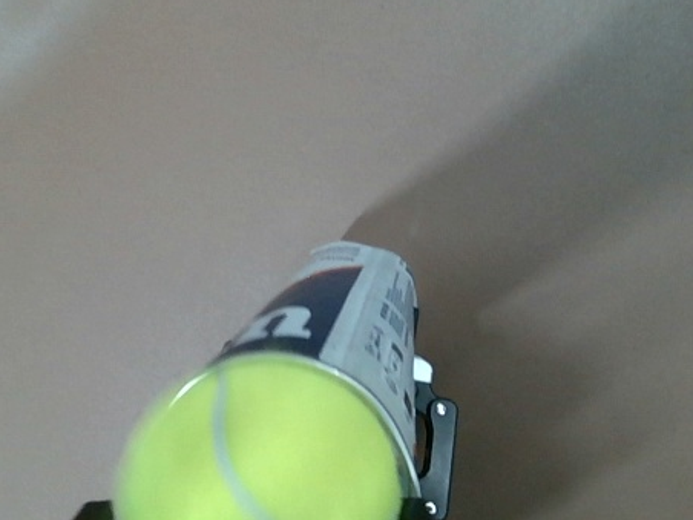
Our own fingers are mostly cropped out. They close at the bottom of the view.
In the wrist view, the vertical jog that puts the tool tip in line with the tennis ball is 0.02 m up.
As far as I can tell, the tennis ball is 0.13 m from the camera.
